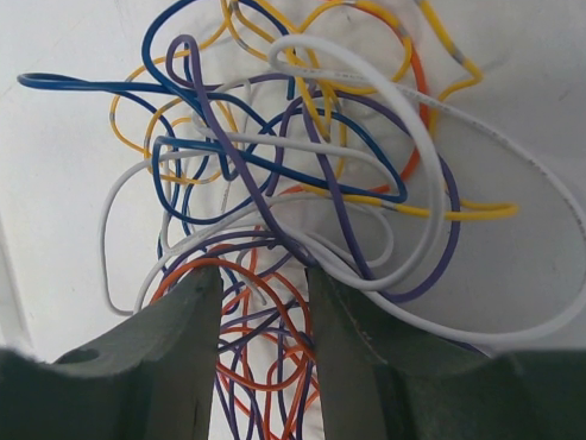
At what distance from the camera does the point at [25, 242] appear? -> 35.4 centimeters
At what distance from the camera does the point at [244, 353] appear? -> 18.3 centimeters
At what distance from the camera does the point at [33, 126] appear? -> 27.3 centimeters
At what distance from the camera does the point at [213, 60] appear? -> 15.2 centimeters
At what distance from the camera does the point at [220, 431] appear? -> 23.0 centimeters
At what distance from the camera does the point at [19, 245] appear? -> 36.6 centimeters
